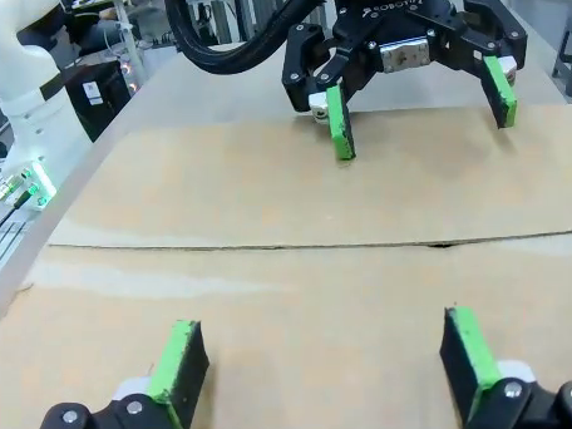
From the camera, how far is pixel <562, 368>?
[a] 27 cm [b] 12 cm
b
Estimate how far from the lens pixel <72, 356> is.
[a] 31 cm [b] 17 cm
b
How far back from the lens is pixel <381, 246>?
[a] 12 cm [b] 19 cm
b
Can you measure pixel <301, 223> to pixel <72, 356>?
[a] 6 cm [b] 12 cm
b
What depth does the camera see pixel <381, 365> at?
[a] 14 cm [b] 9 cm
a
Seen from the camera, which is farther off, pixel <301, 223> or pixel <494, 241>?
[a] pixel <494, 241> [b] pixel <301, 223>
b
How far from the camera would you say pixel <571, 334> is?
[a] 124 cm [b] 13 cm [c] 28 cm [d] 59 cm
b
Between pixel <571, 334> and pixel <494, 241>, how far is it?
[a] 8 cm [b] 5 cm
b
